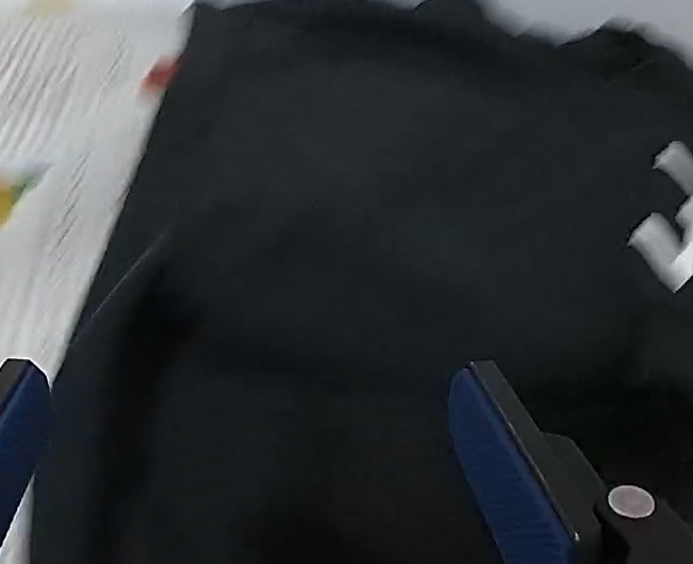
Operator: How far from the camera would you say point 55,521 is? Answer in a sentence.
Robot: The depth of point 55,521 is 18.5 centimeters.
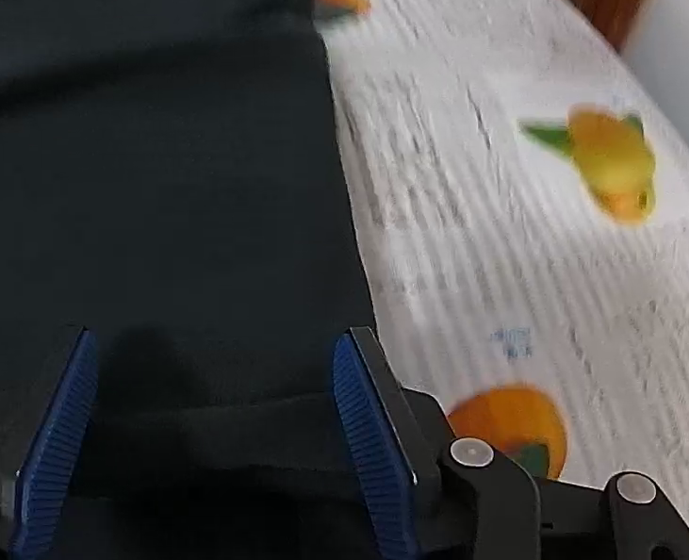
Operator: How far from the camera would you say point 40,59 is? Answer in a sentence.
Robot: The depth of point 40,59 is 16.1 centimeters.
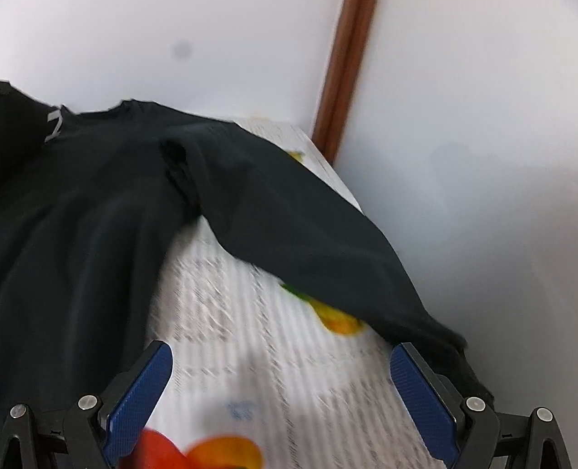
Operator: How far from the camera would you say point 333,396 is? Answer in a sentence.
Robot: The depth of point 333,396 is 16.2 centimeters.
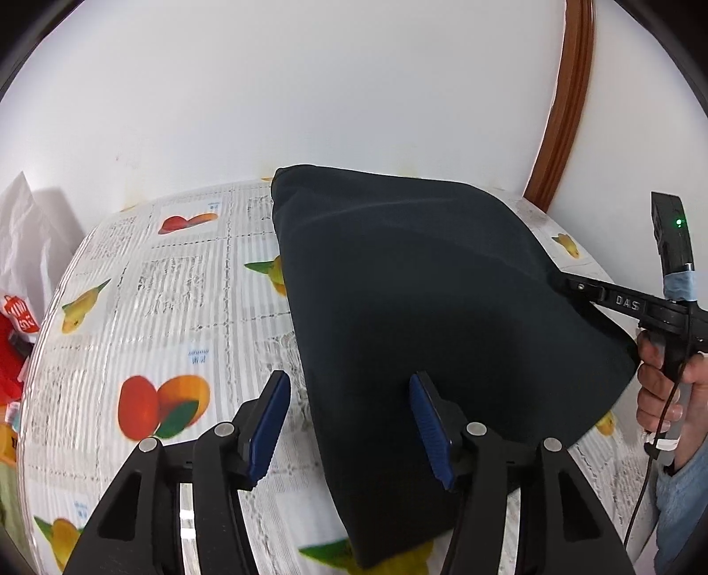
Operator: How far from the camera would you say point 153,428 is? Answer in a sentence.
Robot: The depth of point 153,428 is 13.7 centimeters.
